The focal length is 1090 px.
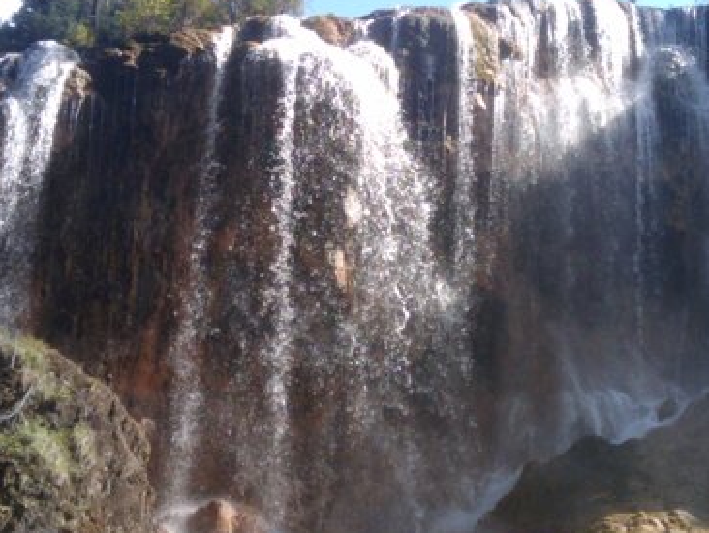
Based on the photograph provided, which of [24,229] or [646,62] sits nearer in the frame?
[24,229]

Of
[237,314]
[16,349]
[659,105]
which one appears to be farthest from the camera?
[659,105]

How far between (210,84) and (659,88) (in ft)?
34.3

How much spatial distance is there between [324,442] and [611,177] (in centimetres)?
897

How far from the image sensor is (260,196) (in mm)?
21018

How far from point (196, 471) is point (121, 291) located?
149 inches

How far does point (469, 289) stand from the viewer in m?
22.2

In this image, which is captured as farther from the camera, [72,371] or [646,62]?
[646,62]

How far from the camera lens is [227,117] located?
71.3 ft

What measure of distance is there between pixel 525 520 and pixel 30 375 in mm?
7882

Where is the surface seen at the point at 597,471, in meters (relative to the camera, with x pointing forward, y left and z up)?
(16.85, -3.74, -3.15)

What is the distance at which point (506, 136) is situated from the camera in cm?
2381

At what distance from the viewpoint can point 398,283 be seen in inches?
847

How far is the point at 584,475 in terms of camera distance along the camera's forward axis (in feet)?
55.4

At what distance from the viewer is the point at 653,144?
80.0ft

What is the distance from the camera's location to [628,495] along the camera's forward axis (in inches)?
635

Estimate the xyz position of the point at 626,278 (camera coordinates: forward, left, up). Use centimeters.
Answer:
(2351, -588, -25)

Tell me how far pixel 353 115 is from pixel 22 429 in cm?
1092

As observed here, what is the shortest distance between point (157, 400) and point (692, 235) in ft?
39.8

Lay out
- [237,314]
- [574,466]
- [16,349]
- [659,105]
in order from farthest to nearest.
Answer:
[659,105] > [237,314] > [574,466] > [16,349]

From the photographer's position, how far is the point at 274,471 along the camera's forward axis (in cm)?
1984

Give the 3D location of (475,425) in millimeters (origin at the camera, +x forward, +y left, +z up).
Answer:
(21572, -2383, -3118)

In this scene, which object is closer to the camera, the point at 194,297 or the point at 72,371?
the point at 72,371
